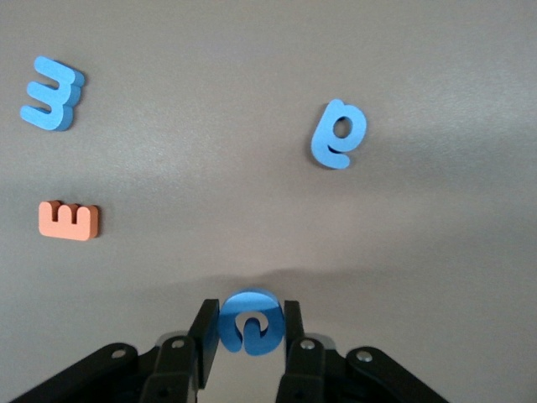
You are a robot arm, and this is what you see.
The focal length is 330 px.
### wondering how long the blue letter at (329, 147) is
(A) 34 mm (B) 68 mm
A

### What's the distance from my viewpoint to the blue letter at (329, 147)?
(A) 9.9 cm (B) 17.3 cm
B

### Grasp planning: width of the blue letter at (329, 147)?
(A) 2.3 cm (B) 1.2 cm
A

